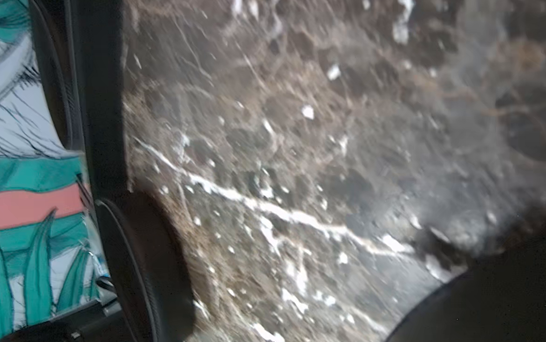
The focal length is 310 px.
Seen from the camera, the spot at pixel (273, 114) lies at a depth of 152 millimetres.
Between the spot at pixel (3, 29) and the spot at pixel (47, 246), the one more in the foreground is the spot at pixel (3, 29).
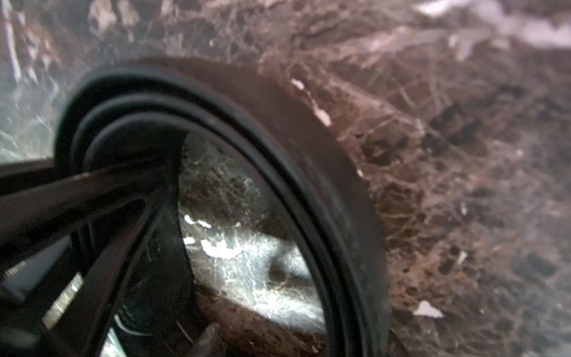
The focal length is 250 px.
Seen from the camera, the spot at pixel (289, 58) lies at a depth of 82 millimetres.
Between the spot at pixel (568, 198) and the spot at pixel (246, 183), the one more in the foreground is the spot at pixel (568, 198).
